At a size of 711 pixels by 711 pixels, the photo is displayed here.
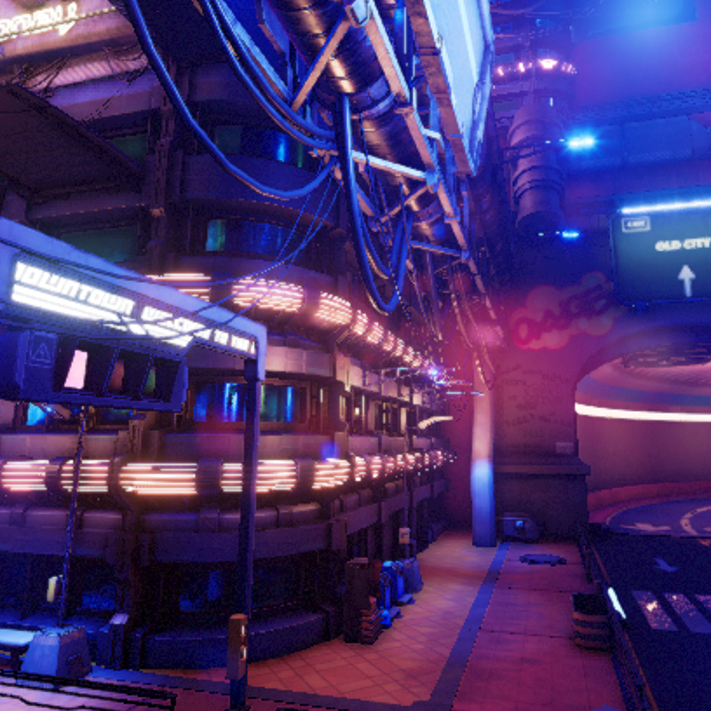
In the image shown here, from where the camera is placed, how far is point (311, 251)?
16992 millimetres

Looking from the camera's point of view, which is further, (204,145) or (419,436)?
(419,436)

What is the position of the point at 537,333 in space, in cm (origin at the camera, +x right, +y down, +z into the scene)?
(1101, -138, 3283)

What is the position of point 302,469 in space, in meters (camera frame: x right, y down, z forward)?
(-1.32, 2.88, 14.62)

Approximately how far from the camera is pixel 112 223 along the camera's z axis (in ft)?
55.5

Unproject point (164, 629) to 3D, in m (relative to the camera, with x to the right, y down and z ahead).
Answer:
(-4.54, 6.56, 14.17)

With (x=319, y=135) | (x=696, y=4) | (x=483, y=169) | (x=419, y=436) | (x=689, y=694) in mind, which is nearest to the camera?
(x=319, y=135)

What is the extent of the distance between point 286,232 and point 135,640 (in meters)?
11.1

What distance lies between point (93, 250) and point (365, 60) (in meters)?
11.9

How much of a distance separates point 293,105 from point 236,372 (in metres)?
7.83

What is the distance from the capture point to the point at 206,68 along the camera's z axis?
16075 millimetres

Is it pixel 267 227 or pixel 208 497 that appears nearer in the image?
pixel 208 497

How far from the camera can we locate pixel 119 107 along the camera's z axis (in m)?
16.8

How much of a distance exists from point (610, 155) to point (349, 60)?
105 ft

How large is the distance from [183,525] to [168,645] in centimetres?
266

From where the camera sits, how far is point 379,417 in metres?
23.7

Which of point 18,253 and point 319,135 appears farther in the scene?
point 319,135

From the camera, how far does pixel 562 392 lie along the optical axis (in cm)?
3192

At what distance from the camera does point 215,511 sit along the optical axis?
14459 millimetres

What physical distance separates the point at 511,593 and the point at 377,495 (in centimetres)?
578

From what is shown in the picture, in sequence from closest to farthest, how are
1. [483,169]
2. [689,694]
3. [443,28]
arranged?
[443,28] < [689,694] < [483,169]

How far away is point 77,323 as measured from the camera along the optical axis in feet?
20.6

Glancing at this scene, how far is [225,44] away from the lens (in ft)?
21.5
